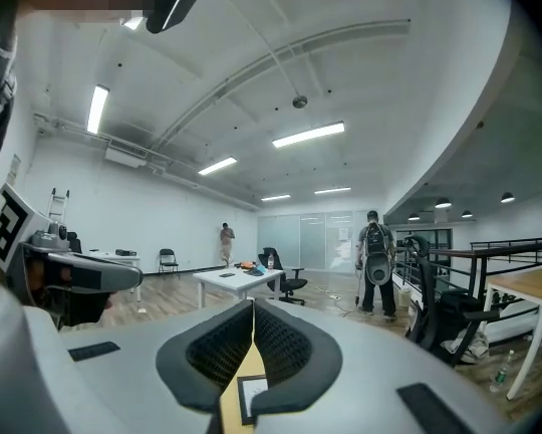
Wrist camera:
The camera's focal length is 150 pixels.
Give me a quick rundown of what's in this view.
It's a wide-angle view of a white-walled office with a wood-look floor, long ceiling lights, and some tables and chairs. Two people are standing farther back, and there's a railing along the right side. Dark gripper fingers are in the foreground at the bottom.
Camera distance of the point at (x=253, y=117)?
Approximately 2.94 m.
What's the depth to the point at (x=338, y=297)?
Approximately 2.86 m.
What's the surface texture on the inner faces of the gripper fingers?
Small raised bumps in a grid
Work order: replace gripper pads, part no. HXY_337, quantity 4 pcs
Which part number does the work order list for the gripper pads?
The work order lists part number HXY_337.
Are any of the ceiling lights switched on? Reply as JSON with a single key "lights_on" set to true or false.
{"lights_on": true}
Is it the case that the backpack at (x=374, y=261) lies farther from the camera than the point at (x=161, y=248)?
No.
